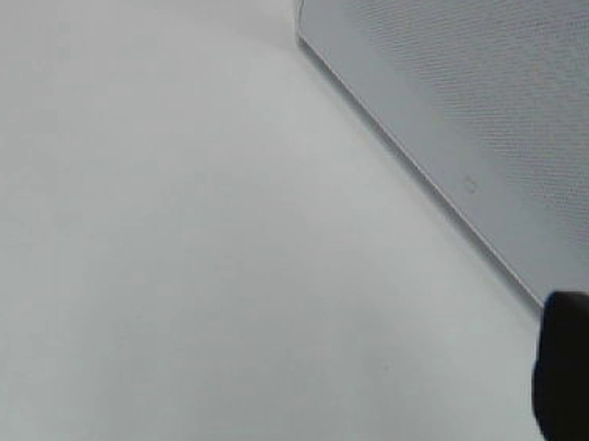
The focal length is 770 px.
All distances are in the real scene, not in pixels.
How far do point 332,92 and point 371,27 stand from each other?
7.1cm

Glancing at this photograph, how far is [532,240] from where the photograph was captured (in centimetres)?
41.8

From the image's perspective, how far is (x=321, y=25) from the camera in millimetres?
516

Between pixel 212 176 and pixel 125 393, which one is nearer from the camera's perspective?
pixel 125 393

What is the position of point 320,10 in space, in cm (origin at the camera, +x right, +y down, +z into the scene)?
(1.8, -14.1, 51.0)

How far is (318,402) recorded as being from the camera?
1.279 feet

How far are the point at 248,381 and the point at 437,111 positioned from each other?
0.184m

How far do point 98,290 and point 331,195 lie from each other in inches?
5.93

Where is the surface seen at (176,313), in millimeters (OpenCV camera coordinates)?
(-62, 49, 409)

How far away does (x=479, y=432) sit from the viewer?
0.392 meters

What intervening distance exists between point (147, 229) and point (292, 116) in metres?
0.132

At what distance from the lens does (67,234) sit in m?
0.431

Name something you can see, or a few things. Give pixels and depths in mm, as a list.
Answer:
- door (546, 74): 364 mm

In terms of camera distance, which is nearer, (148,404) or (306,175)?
(148,404)

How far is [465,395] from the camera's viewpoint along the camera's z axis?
40.4 cm

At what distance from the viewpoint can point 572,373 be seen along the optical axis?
4.60 inches

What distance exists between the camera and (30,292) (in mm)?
406

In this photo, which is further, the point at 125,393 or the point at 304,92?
the point at 304,92
